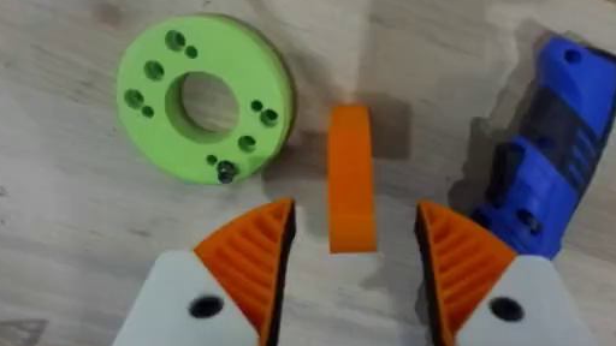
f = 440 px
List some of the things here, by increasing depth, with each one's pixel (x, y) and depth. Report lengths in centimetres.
- orange plastic block: [351, 219]; 18.1 cm
- green plastic ring: [152, 70]; 22.3 cm

